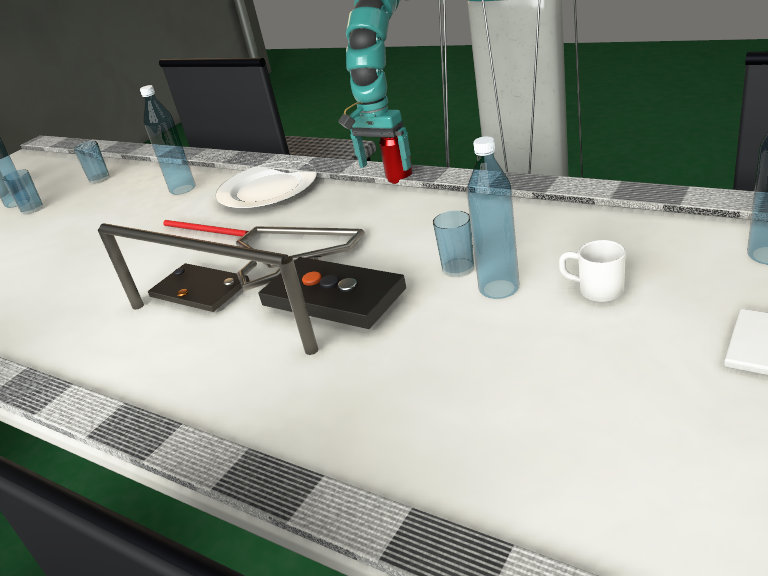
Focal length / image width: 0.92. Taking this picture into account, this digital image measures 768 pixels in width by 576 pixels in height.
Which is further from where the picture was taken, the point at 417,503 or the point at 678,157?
the point at 678,157

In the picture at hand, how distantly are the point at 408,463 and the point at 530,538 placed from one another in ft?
0.642

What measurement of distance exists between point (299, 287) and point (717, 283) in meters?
0.680

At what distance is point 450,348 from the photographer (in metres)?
1.138

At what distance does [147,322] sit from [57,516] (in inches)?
27.07

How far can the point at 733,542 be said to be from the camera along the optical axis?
2.536ft

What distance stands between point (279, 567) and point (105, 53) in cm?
369.1

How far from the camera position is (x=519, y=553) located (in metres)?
0.787

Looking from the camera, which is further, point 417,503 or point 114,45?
point 114,45

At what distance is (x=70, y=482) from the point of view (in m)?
2.124

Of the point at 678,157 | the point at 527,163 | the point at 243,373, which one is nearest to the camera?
the point at 243,373

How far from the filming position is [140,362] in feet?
4.126

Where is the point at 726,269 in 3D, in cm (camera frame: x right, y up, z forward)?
(57.3, 3.1, 118.5)

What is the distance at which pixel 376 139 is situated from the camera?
13.210ft

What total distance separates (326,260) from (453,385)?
0.486m

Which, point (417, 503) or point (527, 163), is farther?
point (527, 163)

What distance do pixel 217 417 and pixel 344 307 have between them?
0.277 metres

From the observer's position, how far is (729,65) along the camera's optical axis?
158.60 inches

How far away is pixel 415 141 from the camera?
3.899 m

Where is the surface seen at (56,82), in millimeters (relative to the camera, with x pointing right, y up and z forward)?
(-1911, 1199, 4135)

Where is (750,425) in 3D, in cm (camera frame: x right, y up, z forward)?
(46.7, -17.5, 90.3)

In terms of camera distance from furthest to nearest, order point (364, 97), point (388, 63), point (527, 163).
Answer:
point (388, 63)
point (527, 163)
point (364, 97)

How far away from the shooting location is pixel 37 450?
227.4 centimetres
